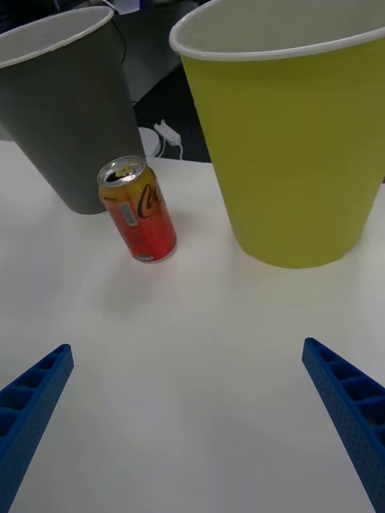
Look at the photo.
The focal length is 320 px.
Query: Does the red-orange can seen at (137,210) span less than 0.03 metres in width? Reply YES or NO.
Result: NO
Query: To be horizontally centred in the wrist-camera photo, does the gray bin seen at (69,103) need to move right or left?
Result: Right
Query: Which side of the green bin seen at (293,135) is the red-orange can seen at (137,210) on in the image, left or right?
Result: Left
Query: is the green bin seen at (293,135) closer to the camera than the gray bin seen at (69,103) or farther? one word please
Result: Closer
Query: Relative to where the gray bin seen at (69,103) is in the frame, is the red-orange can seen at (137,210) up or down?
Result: Down
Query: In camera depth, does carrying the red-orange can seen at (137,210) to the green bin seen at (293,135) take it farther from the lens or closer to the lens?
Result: Closer
